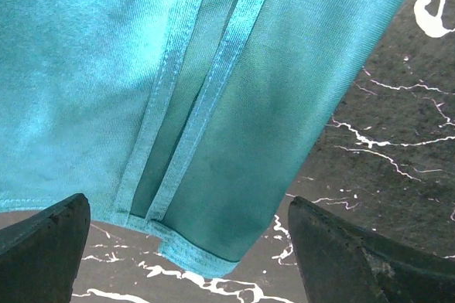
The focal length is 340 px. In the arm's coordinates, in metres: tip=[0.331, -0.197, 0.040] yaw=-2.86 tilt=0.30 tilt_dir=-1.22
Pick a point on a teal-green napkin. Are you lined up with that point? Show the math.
Teal-green napkin: pixel (64, 87)
Going straight down, the gripper lands at: (188, 174)
Gap right in the picture ≈ -0.053 m
Gap up in the picture ≈ 0.042 m
Picture right, in the arm's axes = (cos(yaw), sin(yaw)) = (cos(-2.86), sin(-2.86)) = (-0.961, -0.278)
Picture up, in the arm's axes = (-sin(yaw), cos(yaw)) = (0.278, -0.961)
Move = gap right * picture right + gap up * picture up = -0.053 * (-0.961, -0.278) + 0.042 * (0.278, -0.961) = (0.063, -0.026) m
Target = tip + move = (0.331, -0.197) + (0.063, -0.026) = (0.394, -0.223) m
Distance to move = sqrt(0.063^2 + (-0.026)^2) = 0.068 m
Lined up (within 0.02 m)? 0.068 >= 0.02, so no
